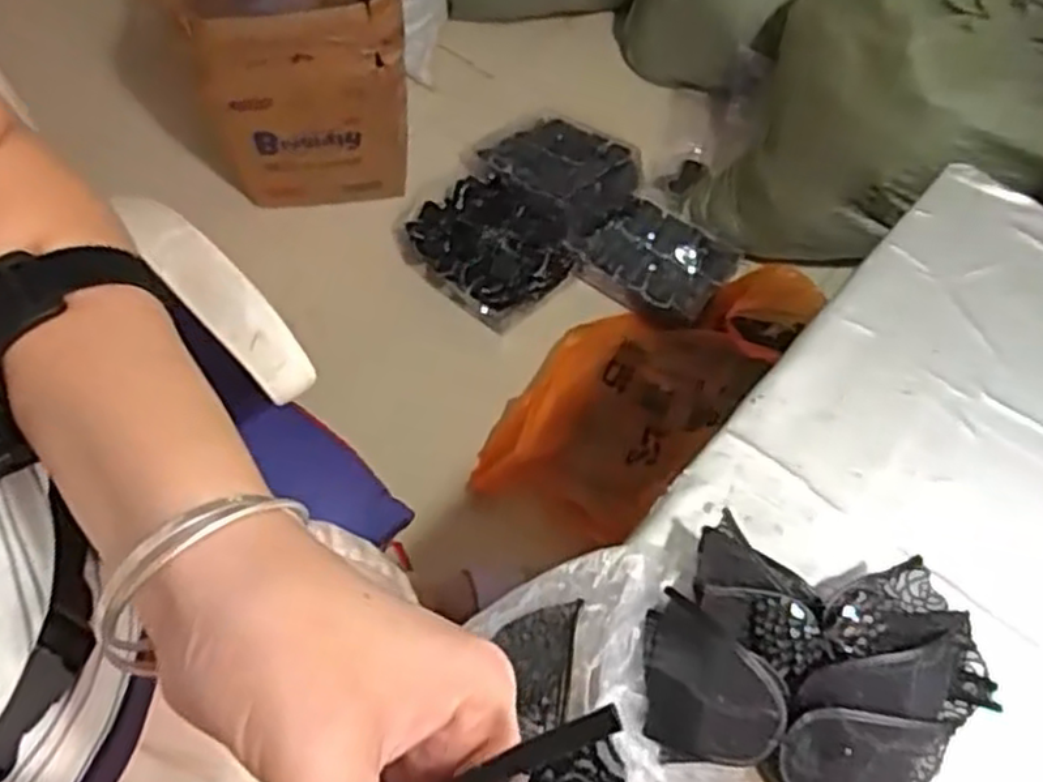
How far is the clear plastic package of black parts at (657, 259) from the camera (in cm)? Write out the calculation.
Endpoints: (595, 227), (711, 300)
Physical size ≈ 24.1 cm
Size in pixels = sqrt((711 - 595)^2 + (300 - 227)^2) = 137 px
Focal length ≈ 880 px
Depth = focal length * physical size / size in pixels = 880 * 24.1 / 137 = 154.8 cm
